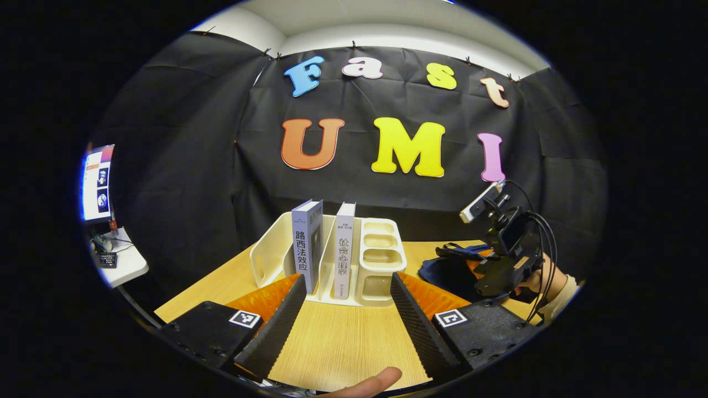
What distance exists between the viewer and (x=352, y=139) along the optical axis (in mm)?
716

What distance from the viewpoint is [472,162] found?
673 millimetres

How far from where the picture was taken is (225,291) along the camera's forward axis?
11.19 inches

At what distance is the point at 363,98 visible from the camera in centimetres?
69.2

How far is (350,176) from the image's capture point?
732mm

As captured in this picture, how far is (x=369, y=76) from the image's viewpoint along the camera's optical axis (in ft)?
2.21

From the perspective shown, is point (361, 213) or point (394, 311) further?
point (361, 213)

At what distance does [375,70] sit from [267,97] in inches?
23.12

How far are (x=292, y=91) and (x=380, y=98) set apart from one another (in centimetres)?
45.1

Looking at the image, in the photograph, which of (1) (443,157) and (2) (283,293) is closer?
(2) (283,293)

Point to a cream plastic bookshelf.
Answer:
(381, 260)

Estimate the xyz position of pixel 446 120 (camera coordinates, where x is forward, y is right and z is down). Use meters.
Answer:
(0.674, 0.454, -0.442)

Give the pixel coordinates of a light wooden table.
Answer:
(343, 342)

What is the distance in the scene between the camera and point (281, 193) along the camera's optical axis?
74.4 cm

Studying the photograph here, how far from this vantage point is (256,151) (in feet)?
2.34

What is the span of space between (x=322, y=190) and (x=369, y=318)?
23.02 inches

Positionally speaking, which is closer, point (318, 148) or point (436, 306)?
point (436, 306)

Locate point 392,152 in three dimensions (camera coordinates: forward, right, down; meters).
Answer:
(0.716, 0.175, -0.240)

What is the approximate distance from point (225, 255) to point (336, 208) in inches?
25.26
